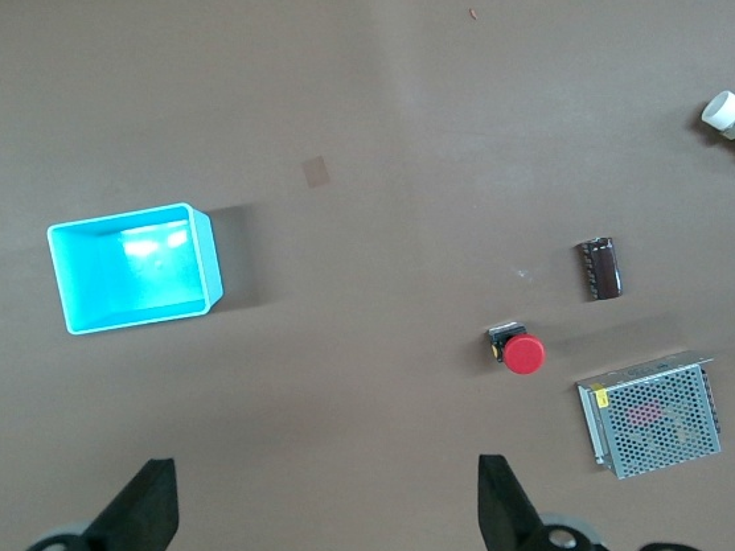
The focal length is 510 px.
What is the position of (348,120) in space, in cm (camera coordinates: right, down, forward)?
(-2.1, -16.5, 54.5)

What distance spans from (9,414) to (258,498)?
0.302 m

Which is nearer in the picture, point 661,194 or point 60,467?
point 661,194

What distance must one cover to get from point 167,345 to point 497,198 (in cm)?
39.7

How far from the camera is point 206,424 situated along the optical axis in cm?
57.5

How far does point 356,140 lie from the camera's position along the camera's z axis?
1.794 ft

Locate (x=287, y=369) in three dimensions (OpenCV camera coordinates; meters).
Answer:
(-0.089, 0.104, 0.568)

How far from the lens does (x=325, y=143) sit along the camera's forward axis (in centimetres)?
54.8

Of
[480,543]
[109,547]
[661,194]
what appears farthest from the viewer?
[480,543]

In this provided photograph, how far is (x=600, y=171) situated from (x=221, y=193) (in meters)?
0.407

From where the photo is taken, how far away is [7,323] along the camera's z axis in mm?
571

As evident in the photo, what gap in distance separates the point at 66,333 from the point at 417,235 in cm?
40.8

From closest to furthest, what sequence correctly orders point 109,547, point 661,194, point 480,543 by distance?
1. point 109,547
2. point 661,194
3. point 480,543

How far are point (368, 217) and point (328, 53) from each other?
17.8 centimetres

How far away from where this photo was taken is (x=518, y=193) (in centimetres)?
54.8

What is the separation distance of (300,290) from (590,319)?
12.45 inches

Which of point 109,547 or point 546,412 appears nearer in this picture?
point 109,547

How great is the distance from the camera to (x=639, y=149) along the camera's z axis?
0.541m

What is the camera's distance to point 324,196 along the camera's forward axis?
55.2 cm

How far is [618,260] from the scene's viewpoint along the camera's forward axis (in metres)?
0.550

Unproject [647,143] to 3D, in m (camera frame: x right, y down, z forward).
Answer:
(0.295, -0.140, 0.540)

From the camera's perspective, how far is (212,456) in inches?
22.76
